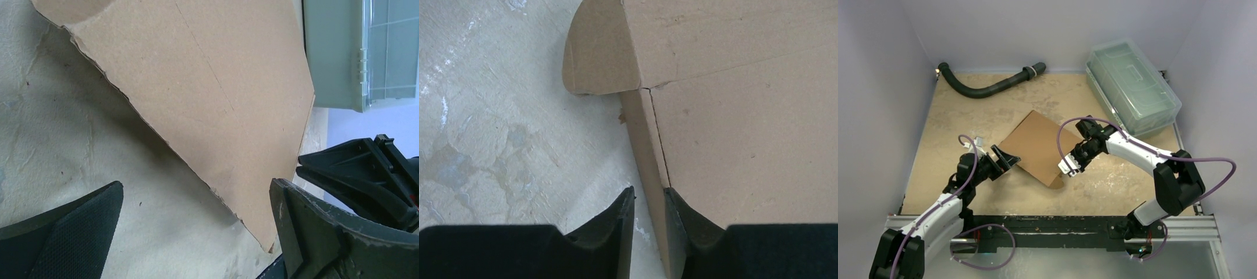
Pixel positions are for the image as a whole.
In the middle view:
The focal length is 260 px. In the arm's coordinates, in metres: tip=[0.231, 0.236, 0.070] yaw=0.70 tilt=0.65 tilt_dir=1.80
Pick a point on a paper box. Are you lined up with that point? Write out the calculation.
Paper box: at (765, 110)
Going straight down, the gripper lands at: (624, 154)
Gap right in the image ≈ 0.078 m
Gap up in the image ≈ 0.039 m
Image right, in the arm's axes = (cos(yaw), sin(yaw)) = (cos(0.70), sin(0.70)) = (0.765, 0.644)
Image up, in the arm's axes = (-sin(yaw), cos(yaw)) = (-0.644, 0.765)
Move = gap right · image right + gap up · image up = 0.078 · (0.765, 0.644) + 0.039 · (-0.644, 0.765) = (0.035, 0.080) m
Target = tip + move = (0.231, 0.236) + (0.035, 0.080) = (0.266, 0.316) m
Distance to move = √(0.035² + 0.080²) = 0.087 m
Lined up (within 0.02 m)? 0.087 ≥ 0.02, so no
